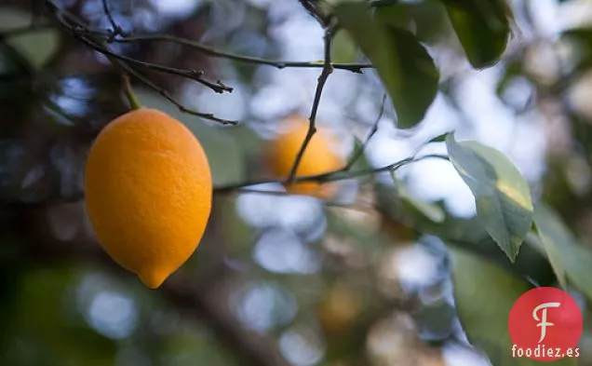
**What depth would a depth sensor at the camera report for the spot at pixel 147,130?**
~0.49 metres

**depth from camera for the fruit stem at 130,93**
~0.54 metres

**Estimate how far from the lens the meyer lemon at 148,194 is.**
~0.48 metres

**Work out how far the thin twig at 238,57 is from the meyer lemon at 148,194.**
~0.08 metres

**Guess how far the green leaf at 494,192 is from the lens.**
~0.50 metres

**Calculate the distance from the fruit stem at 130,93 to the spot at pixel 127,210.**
~0.08 metres

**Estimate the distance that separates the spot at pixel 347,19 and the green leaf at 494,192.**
~0.12 metres

